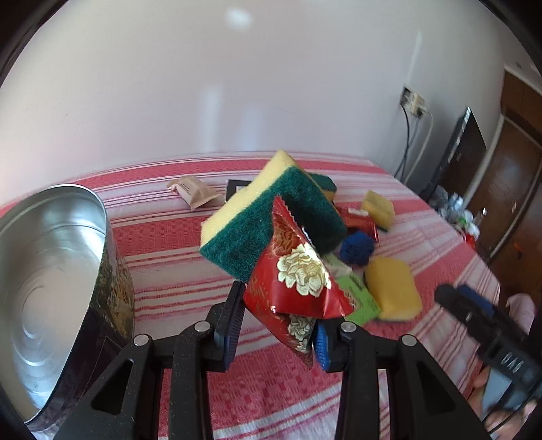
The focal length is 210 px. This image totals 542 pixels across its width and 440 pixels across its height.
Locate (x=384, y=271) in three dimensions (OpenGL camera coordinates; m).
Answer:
(0.128, -0.045, -0.211)

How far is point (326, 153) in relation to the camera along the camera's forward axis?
568 mm

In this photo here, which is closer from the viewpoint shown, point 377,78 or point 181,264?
point 181,264

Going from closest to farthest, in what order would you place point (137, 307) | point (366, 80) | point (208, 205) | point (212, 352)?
point (212, 352) → point (137, 307) → point (208, 205) → point (366, 80)

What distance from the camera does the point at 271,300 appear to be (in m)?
0.078

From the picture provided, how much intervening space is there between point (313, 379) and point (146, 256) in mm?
230

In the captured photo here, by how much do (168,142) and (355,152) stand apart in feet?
1.785

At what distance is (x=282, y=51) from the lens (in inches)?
12.83

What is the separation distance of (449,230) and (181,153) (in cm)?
69.3

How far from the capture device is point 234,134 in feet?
1.433

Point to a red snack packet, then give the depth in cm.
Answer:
(291, 281), 7.7 cm

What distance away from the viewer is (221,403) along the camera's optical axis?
125 millimetres

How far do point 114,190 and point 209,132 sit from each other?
0.777 feet

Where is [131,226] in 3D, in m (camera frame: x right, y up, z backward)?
(-0.203, 0.007, -0.254)

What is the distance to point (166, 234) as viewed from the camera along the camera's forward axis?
0.841 feet

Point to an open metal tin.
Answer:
(50, 288)

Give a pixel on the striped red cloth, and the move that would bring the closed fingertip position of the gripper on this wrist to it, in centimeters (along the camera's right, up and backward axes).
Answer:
(176, 271), offset (-10.9, -1.0, -8.8)

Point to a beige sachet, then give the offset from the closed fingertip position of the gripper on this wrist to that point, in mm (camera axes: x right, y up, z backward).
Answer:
(193, 193), offset (-121, 94, -174)

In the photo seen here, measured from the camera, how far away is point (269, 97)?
402 mm

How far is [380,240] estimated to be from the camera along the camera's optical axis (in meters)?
0.320

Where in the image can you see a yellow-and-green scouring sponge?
(257, 230)

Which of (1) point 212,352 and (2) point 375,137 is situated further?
(2) point 375,137
